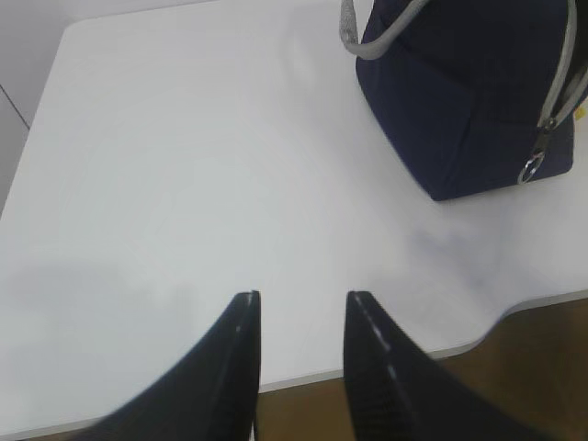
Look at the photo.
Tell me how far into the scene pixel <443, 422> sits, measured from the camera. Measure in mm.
Approximately 64 millimeters.
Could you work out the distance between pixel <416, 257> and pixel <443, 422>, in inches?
Roughly 12.8 inches.
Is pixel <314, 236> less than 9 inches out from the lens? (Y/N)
N
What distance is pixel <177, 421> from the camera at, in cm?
6.5 centimeters from the camera.
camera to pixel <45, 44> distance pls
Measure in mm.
648 millimeters from the camera.
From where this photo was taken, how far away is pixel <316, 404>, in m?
It's 0.318 meters away.
